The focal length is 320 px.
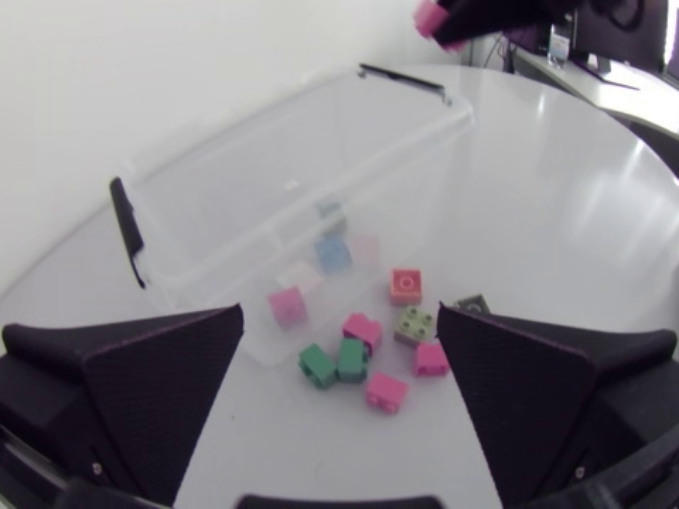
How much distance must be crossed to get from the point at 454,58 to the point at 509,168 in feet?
3.427

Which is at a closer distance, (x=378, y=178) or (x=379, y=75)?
(x=378, y=178)

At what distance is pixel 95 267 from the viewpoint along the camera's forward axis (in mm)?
391

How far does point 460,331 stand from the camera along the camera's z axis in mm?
90

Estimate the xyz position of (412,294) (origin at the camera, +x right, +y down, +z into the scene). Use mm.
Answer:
(71, 40, 308)

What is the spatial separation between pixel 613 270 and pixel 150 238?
50.7 centimetres

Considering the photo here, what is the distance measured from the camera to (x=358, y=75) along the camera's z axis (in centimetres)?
31.5

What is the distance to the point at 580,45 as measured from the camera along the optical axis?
75.6 centimetres

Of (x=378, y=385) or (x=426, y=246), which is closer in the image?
(x=378, y=385)

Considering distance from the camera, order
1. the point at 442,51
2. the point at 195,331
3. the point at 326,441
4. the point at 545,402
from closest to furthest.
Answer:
the point at 545,402 < the point at 195,331 < the point at 326,441 < the point at 442,51

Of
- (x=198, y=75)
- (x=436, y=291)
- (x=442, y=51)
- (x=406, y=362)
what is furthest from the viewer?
(x=442, y=51)

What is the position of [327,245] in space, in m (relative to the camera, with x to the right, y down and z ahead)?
(-0.008, -0.006, 0.219)

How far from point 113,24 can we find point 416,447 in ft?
2.285

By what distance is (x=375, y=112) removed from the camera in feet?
1.092

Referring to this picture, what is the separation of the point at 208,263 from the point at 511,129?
24.42 inches

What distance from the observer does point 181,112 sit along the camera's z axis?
0.522 m

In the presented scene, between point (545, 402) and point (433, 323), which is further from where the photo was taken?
point (433, 323)

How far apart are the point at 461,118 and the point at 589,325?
0.270m

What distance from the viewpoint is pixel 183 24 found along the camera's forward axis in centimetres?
41.7

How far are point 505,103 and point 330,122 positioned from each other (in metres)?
0.515

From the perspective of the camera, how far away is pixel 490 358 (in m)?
0.073

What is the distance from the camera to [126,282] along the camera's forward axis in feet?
1.212

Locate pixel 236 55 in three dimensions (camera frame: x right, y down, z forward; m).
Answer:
(-0.210, -0.400, 0.537)
